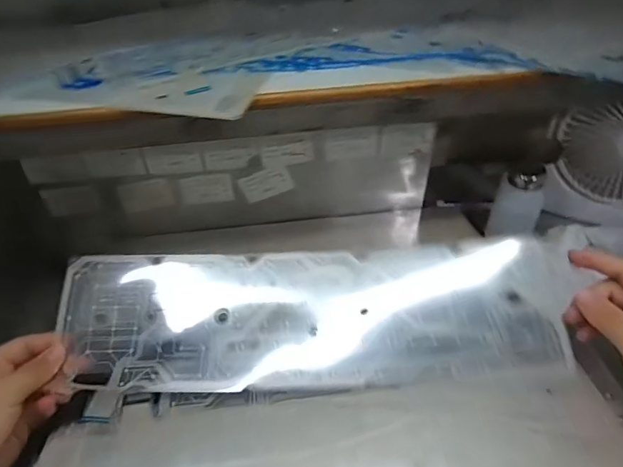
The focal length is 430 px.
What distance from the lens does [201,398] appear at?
14.20 inches

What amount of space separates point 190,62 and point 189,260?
0.177 metres

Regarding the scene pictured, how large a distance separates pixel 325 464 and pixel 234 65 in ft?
1.055

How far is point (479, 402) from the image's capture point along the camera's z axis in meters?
0.339

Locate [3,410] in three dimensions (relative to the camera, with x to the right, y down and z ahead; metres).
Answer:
(-0.240, 0.138, 0.339)

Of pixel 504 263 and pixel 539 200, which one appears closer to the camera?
pixel 504 263

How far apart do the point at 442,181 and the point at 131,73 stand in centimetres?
47.3

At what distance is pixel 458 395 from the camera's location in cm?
34.1

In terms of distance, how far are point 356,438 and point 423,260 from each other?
16.3cm

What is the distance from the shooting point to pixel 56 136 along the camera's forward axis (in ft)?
1.063

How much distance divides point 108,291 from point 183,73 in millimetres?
205

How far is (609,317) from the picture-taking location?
0.330m

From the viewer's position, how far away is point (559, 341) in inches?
13.89

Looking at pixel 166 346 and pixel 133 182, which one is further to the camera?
pixel 133 182

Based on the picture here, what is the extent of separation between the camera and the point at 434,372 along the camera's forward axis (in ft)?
1.157

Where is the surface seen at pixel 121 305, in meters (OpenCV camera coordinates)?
(-0.171, 0.065, 0.392)

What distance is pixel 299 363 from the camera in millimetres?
360

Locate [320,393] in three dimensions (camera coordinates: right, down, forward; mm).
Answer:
(7, 129, 348)

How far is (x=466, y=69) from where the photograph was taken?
355mm

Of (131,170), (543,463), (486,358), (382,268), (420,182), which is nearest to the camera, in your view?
(543,463)

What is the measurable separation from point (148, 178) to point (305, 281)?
0.761ft

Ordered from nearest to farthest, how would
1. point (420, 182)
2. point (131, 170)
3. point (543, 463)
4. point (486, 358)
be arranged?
point (543, 463), point (486, 358), point (131, 170), point (420, 182)

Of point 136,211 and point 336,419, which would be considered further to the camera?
point 136,211
